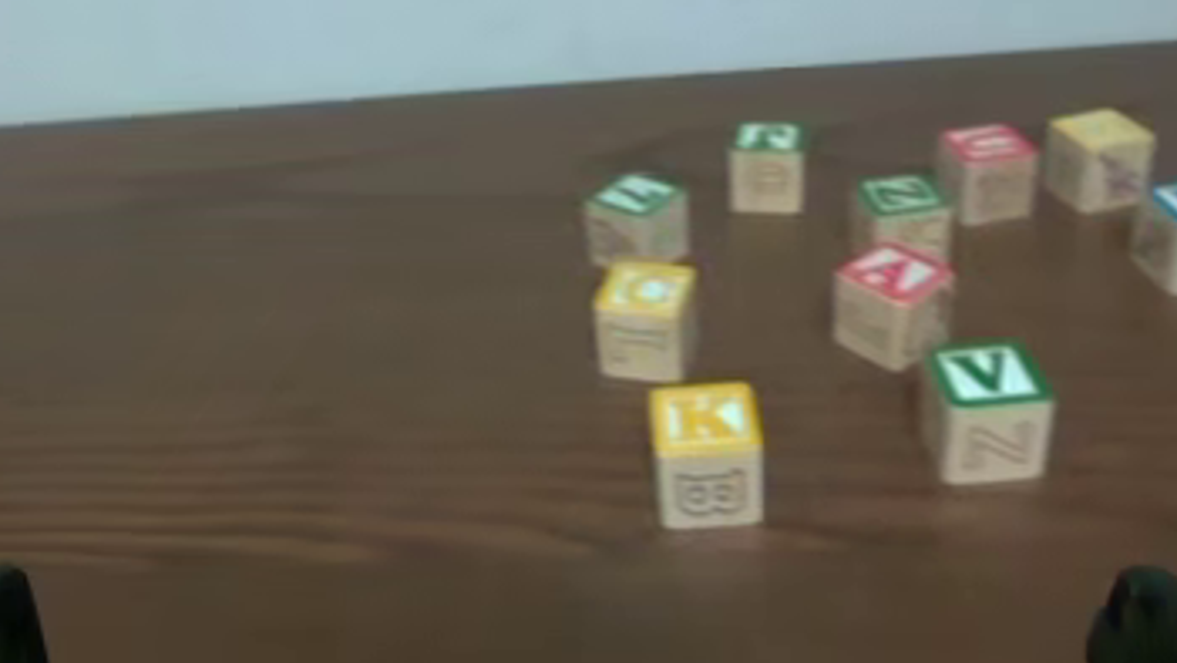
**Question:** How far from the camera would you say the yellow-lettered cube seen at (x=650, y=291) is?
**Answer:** About 38.0 centimetres from the camera.

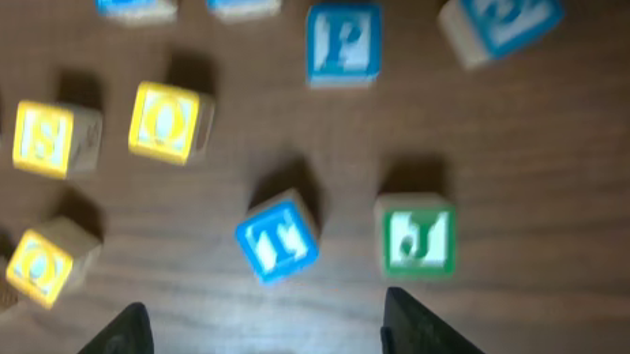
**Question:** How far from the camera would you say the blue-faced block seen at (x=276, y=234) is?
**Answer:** About 20.0 centimetres from the camera.

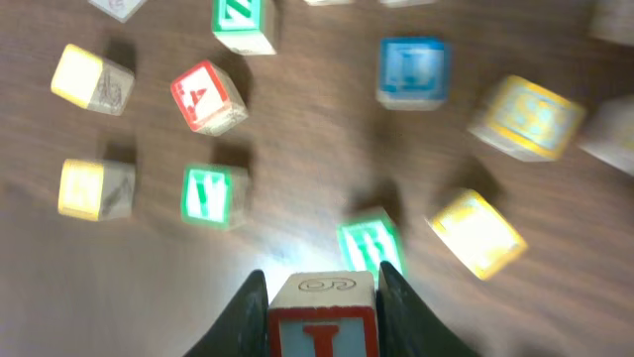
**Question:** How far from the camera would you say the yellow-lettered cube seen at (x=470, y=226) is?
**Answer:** About 16.7 centimetres from the camera.

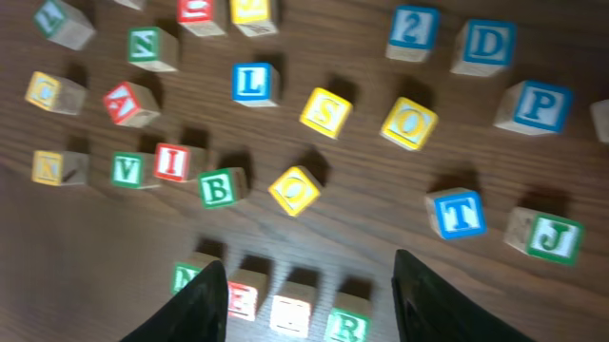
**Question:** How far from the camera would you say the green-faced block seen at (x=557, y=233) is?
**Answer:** About 20.8 centimetres from the camera.

